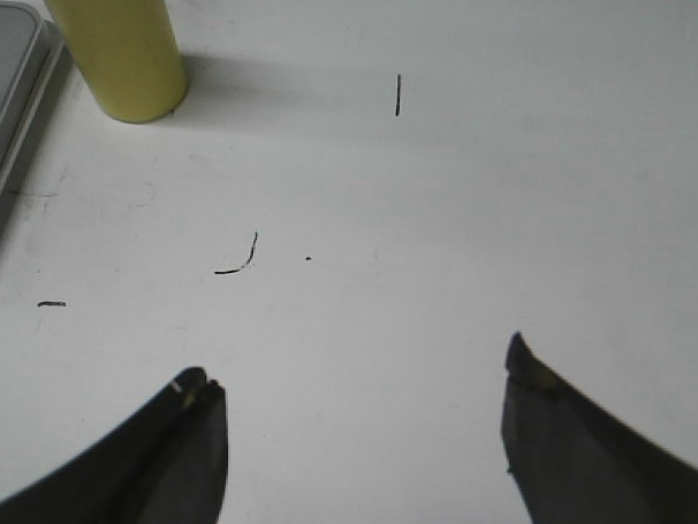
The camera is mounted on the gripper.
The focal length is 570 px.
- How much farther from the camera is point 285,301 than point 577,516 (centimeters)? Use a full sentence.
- Depth-wise, point 285,301 exceeds point 577,516 by 25.2 centimetres.
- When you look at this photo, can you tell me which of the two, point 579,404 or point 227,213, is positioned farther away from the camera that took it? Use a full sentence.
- In this photo, of point 579,404 and point 227,213, the more distant one is point 227,213.
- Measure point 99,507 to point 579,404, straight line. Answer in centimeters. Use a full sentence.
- distance from point 99,507 to point 579,404 is roughly 7.1 centimetres
